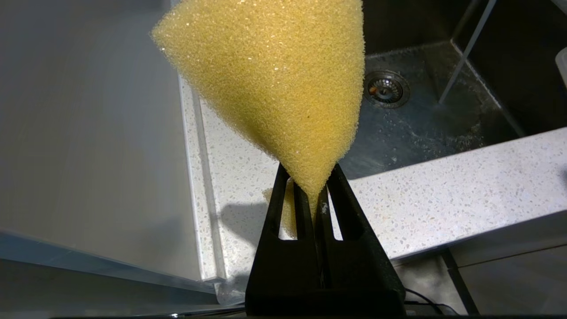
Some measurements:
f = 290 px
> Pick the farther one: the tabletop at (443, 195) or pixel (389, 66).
pixel (389, 66)
